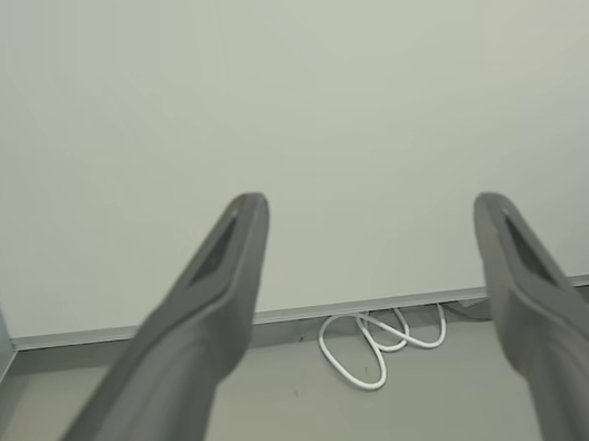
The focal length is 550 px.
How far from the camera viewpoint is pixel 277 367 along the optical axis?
0.811 metres

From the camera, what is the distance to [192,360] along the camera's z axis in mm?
79

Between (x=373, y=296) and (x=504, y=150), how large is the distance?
279 millimetres

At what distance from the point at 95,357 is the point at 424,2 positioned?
26.45 inches

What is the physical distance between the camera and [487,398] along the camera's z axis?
727 mm

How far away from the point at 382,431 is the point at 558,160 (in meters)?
0.426

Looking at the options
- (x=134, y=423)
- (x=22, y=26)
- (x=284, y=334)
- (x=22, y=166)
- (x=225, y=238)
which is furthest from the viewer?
(x=284, y=334)

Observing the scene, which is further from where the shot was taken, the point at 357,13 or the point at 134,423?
the point at 357,13

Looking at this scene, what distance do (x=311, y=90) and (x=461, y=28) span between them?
191 millimetres

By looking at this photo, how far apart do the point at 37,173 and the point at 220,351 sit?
2.128 feet

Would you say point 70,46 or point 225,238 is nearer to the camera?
point 225,238

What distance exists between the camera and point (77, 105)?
63.0cm

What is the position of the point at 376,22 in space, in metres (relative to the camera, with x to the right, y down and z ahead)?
(0.091, -0.224, 0.596)

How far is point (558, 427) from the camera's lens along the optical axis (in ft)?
0.215

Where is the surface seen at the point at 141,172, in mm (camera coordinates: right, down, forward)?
(-176, -58, 674)

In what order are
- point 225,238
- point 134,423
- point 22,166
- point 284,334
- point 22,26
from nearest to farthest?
point 134,423 → point 225,238 → point 22,26 → point 22,166 → point 284,334

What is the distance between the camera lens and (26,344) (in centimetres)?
79.2

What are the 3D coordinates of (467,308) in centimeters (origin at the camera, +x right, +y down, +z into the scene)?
(28.2, 14.5, 87.5)

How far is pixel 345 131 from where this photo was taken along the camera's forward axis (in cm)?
66.1

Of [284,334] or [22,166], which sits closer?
[22,166]

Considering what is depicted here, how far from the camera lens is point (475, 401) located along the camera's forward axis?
726 mm

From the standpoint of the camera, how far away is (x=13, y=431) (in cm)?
75.7

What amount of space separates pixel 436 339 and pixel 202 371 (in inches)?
31.49
